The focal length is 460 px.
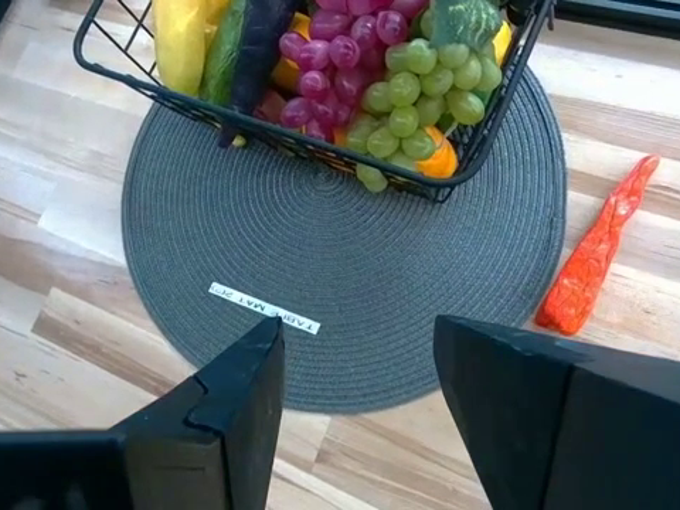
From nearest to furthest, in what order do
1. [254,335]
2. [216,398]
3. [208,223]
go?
[216,398], [254,335], [208,223]

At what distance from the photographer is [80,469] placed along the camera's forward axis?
3.4 centimetres

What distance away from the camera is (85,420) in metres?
0.37

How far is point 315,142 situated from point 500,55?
13.9 cm

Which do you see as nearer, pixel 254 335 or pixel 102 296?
pixel 254 335

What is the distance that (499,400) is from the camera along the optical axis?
0.08 m

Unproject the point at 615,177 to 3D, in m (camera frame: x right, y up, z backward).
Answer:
(0.206, 0.058, -0.351)

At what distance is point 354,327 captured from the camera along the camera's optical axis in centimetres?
35.4

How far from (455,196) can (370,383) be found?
0.520 feet

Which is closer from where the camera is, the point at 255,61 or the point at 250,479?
the point at 250,479

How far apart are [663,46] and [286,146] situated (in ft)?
1.00

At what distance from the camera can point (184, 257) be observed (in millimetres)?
390

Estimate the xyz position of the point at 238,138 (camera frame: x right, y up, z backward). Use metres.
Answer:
(-0.089, 0.102, -0.398)

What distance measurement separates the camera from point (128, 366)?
376 mm

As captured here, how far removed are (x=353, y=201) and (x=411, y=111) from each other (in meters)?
0.12

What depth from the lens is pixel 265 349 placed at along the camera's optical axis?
0.08 m

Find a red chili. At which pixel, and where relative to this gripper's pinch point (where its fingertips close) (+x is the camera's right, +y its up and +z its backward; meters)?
(595, 248), offset (0.169, 0.023, -0.211)

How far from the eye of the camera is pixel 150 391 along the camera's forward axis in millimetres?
367
